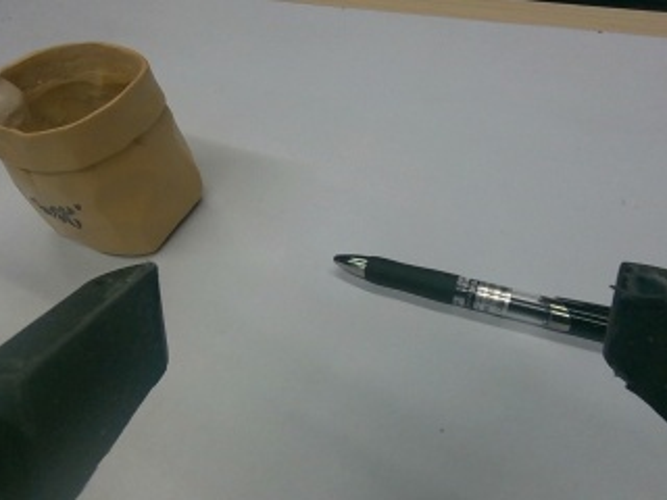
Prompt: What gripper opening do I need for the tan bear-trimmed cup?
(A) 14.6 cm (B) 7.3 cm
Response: B

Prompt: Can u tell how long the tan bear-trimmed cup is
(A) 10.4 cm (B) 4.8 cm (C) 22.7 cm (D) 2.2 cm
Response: A

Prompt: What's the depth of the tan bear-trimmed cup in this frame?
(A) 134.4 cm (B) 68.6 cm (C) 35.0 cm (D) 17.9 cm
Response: D

